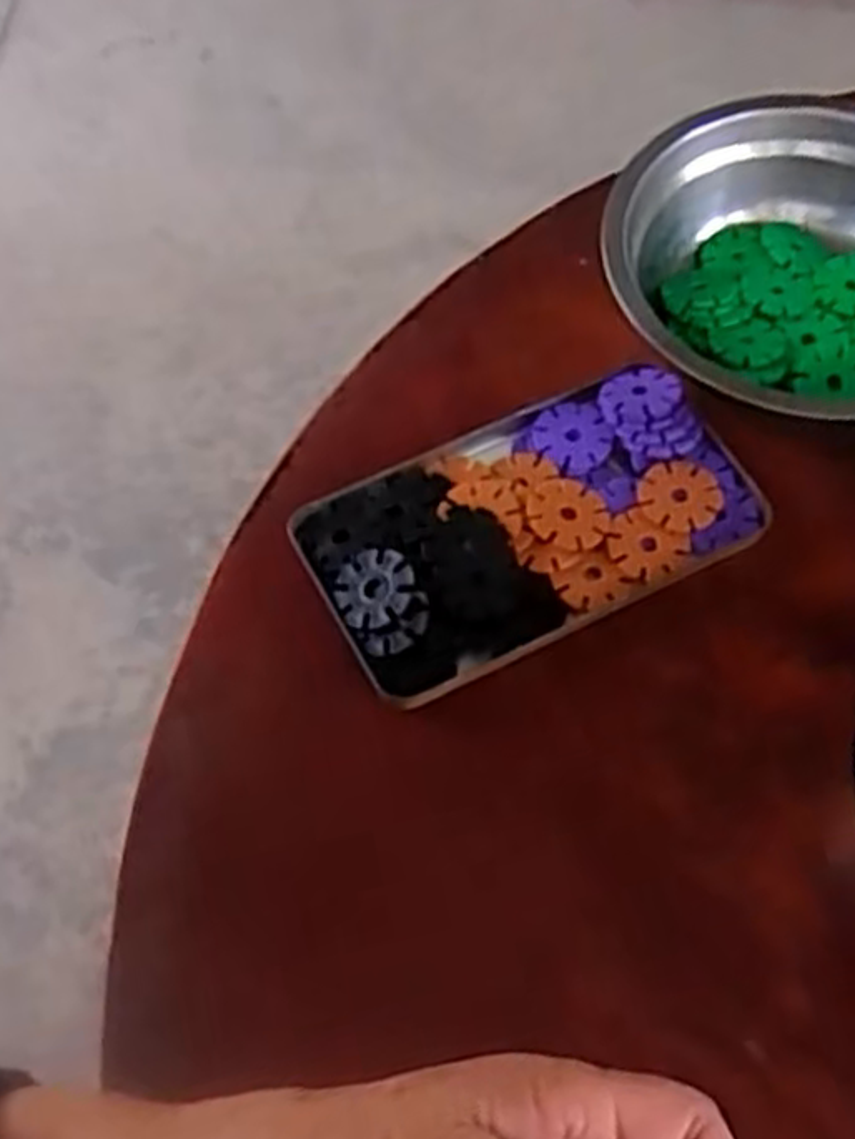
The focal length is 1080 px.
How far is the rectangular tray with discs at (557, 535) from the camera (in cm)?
41.5
